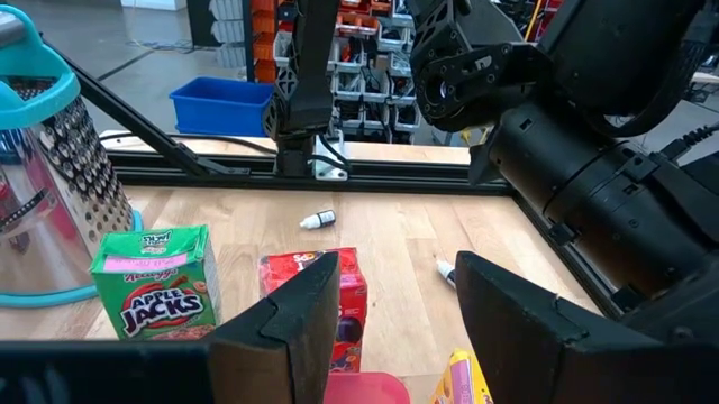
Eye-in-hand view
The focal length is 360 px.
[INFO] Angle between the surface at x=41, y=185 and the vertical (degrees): 2 degrees
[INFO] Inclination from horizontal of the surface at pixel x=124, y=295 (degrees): 88 degrees
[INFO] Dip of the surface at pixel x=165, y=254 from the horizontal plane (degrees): 10 degrees
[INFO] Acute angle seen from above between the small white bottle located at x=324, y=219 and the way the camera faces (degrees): 65 degrees
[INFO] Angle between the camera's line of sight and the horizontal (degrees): 35 degrees
